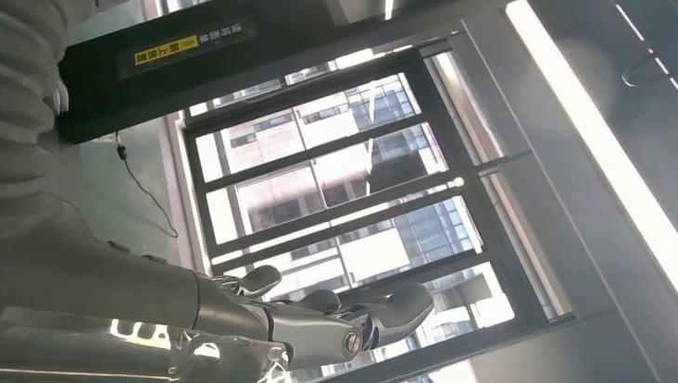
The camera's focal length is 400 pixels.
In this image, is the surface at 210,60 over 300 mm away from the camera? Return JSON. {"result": true}
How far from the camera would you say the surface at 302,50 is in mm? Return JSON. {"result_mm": 488}
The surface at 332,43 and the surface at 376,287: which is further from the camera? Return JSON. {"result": "surface at 376,287"}
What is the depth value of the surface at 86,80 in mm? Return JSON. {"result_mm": 495}
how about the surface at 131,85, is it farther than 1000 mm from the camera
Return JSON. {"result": false}
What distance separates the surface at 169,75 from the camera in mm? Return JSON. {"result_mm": 485}
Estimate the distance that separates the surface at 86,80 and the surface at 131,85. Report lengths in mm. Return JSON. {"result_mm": 64}
